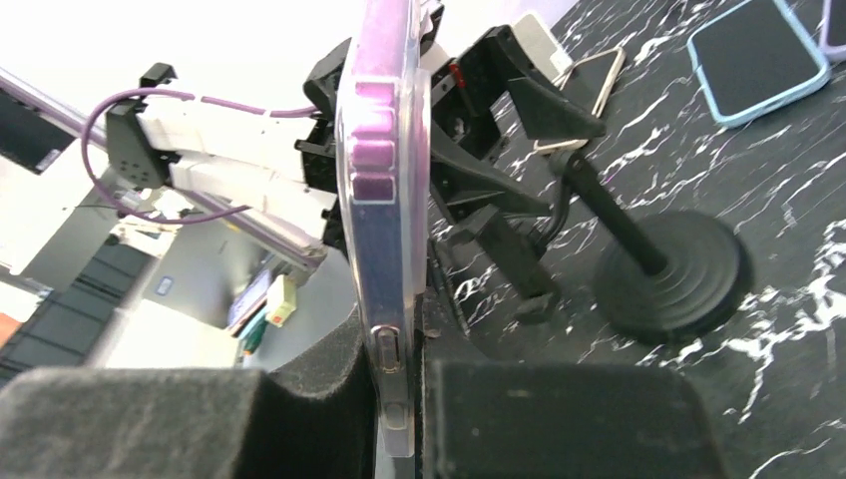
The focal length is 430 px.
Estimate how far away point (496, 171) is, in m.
0.310
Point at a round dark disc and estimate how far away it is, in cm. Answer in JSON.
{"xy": [661, 308], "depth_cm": 31.5}
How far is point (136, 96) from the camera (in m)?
0.448
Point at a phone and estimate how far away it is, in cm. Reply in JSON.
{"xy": [759, 62], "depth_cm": 36.8}
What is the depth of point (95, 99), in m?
0.721
